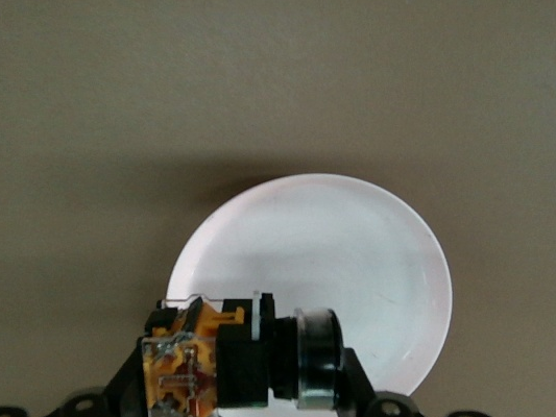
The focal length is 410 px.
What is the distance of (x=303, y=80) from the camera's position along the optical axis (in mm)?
244

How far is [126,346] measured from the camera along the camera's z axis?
269 mm

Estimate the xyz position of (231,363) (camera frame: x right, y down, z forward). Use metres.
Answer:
(-0.015, 0.049, 0.126)

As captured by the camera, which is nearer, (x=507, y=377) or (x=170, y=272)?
(x=170, y=272)

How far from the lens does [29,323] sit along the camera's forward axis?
259mm

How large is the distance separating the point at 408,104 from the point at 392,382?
18.9cm

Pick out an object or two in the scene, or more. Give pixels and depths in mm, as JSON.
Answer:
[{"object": "switch", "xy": [189, 367], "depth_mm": 126}, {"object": "pink plate", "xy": [357, 268], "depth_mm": 271}]

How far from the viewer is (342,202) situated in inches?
10.07

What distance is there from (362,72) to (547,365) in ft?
0.853

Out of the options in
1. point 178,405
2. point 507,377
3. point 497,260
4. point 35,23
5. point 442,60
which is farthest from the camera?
point 507,377

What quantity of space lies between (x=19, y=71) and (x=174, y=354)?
0.198 metres

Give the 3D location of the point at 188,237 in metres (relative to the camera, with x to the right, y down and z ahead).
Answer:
(-0.057, 0.018, 0.257)

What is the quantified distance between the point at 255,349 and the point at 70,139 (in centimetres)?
18.3

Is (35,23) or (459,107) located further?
(459,107)

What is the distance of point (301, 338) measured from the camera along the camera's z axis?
132mm

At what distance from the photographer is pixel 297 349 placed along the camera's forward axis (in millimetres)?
130

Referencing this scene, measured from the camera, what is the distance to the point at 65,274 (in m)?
0.255

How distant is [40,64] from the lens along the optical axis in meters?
0.229
